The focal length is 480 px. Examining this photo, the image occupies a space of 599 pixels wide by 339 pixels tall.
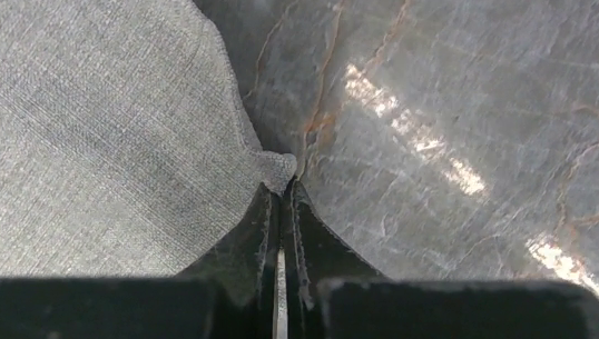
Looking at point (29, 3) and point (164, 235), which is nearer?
point (29, 3)

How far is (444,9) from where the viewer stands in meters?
0.139

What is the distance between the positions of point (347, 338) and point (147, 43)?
12.3 centimetres

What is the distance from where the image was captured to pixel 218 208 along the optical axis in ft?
0.509

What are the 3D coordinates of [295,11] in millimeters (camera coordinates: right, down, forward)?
(-1, -46, 138)

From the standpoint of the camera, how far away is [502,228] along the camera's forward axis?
0.163m

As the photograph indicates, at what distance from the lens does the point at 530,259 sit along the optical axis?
0.551 ft

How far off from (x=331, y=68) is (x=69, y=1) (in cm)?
7.8

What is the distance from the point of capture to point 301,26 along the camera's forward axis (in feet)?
0.456

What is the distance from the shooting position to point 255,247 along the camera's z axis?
93 millimetres

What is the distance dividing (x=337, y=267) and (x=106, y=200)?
0.319 ft

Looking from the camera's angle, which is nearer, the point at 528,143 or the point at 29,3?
the point at 29,3

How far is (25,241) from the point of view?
6.17 inches

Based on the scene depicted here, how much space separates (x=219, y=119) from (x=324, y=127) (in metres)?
0.032

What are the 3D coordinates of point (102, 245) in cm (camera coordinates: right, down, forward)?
(-6.5, 2.5, 15.8)

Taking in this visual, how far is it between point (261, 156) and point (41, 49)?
7.1 centimetres

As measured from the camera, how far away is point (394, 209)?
0.160 metres

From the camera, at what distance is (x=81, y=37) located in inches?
5.31

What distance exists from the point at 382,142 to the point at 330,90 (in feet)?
0.078

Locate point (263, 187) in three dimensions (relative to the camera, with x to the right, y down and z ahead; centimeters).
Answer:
(-1.0, 0.5, 13.8)
